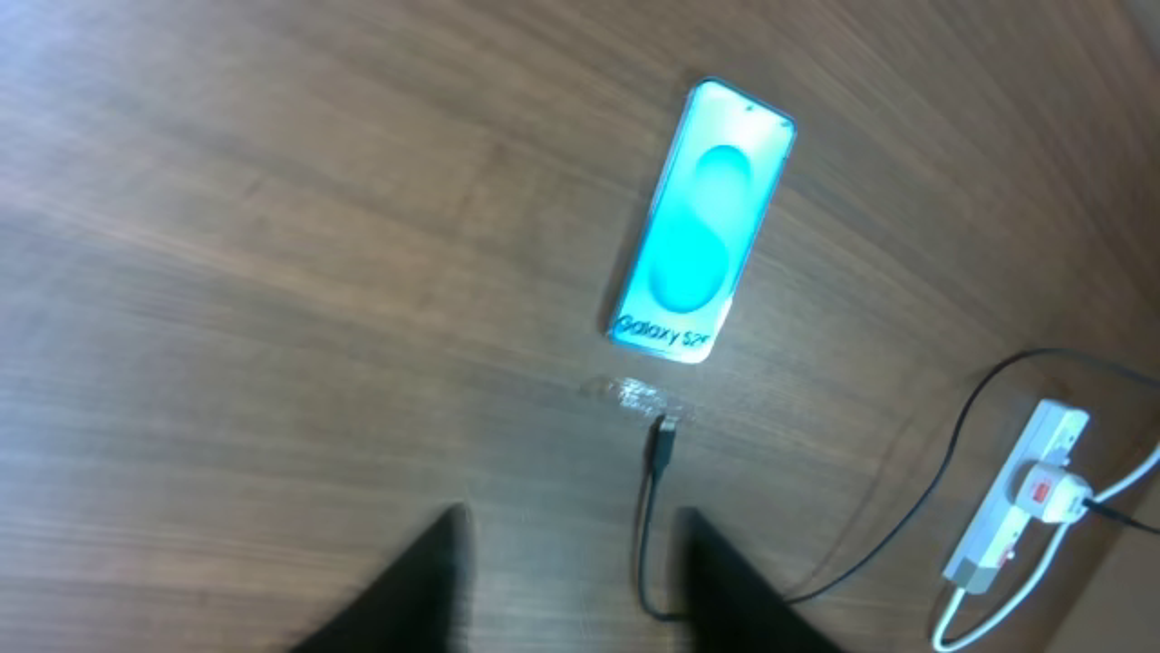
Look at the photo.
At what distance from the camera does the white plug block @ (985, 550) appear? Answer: 56.7 centimetres
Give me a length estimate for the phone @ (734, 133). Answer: 14.7 centimetres
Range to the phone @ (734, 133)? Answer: 31.0 centimetres
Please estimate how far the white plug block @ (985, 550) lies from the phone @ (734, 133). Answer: 51.6 centimetres
